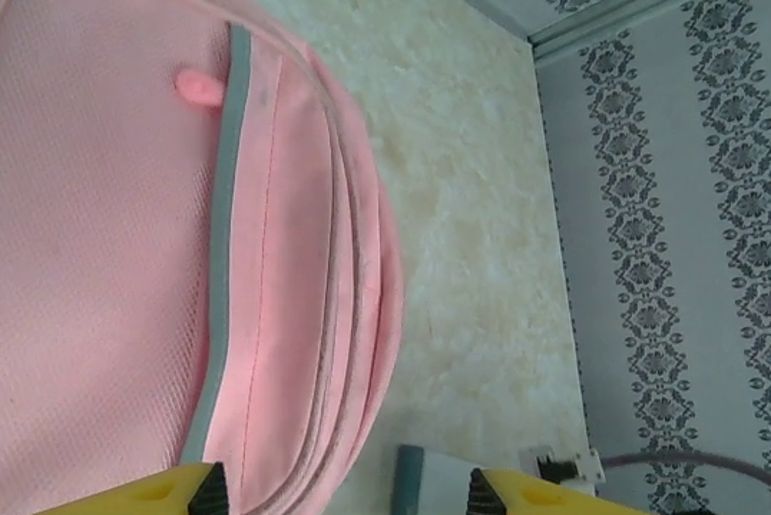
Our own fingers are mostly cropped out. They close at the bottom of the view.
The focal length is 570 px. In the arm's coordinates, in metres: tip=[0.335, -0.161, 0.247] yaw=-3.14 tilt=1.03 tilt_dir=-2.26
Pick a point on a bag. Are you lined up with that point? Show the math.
Bag: at (148, 280)
Spot straight below the gripper: (36, 465)
Gap right in the picture ≈ 0.034 m
Gap up in the picture ≈ 0.074 m
Picture right, in the arm's axes = (cos(yaw), sin(yaw)) = (cos(-3.14), sin(-3.14)) = (-1.000, -0.002)
Picture up, in the arm's axes = (-sin(yaw), cos(yaw)) = (0.002, -1.000)
Move = gap right × picture right + gap up × picture up = 0.034 × (-1.000, -0.002) + 0.074 × (0.002, -1.000) = (-0.034, -0.074) m
Goal = tip + move = (0.335, -0.161) + (-0.034, -0.074) = (0.301, -0.235) m
Distance to move = √((-0.034)² + (-0.074)²) = 0.081 m
Lined up (within 0.02 m)? 0.081 ≥ 0.02, so no
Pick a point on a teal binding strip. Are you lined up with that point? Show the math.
Teal binding strip: at (241, 40)
Spot straight below the gripper: (36, 465)
Gap right in the picture ≈ 0.054 m
Gap up in the picture ≈ 0.191 m
Picture right, in the arm's axes = (cos(yaw), sin(yaw)) = (cos(-3.14), sin(-3.14)) = (-1.000, -0.002)
Picture up, in the arm's axes = (-sin(yaw), cos(yaw)) = (0.002, -1.000)
Move = gap right × picture right + gap up × picture up = 0.054 × (-1.000, -0.002) + 0.191 × (0.002, -1.000) = (-0.054, -0.191) m
Goal = tip + move = (0.335, -0.161) + (-0.054, -0.191) = (0.281, -0.352) m
Distance to move = √((-0.054)² + (-0.191)²) = 0.198 m
Lined up (within 0.02 m)? 0.198 ≥ 0.02, so no
